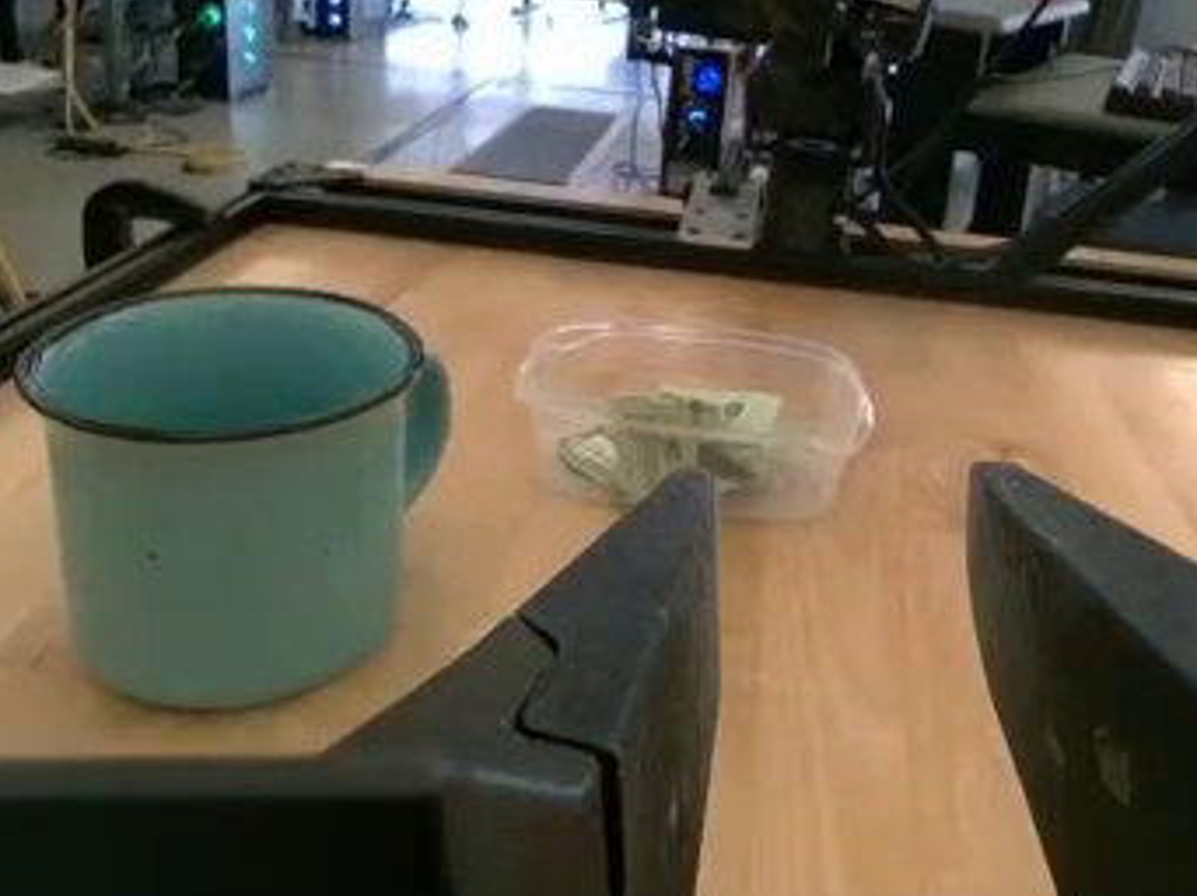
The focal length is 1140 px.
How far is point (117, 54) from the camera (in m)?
3.808
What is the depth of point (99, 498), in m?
0.297
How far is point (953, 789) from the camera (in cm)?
33.1
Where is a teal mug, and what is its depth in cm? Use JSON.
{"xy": [281, 435], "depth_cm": 30.0}
